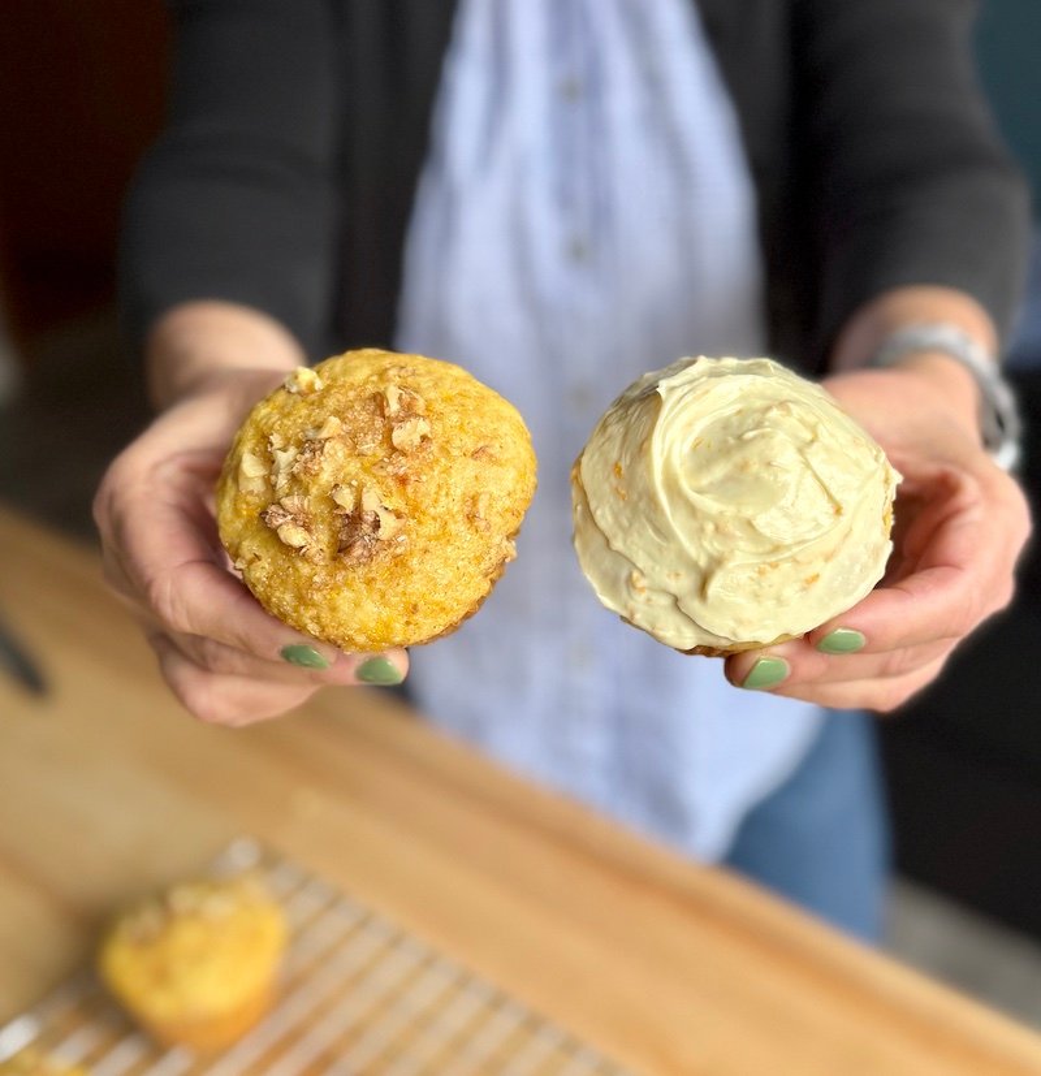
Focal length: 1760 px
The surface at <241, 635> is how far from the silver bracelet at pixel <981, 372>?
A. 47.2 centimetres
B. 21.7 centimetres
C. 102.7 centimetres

B.

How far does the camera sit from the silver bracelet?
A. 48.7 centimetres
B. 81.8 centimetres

A.

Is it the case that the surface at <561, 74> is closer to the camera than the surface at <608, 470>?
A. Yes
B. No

B.

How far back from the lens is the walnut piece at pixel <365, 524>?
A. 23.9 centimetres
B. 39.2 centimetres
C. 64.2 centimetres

B.

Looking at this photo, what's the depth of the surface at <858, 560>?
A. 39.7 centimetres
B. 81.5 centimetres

A.

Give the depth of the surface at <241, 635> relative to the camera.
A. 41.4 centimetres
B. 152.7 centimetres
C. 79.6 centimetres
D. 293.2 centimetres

A.

